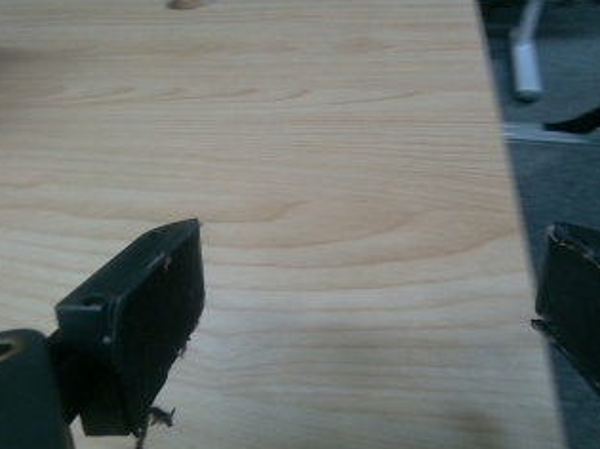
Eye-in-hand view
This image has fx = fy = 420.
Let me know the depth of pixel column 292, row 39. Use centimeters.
Estimated at 30.8cm.
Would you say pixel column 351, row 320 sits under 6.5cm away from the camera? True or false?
false
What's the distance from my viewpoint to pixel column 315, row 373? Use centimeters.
That's 12.9cm.
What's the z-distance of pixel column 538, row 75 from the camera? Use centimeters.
That's 127.9cm.
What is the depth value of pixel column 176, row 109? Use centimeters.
25.3cm.
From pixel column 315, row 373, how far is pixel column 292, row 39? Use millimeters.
I get 258mm.
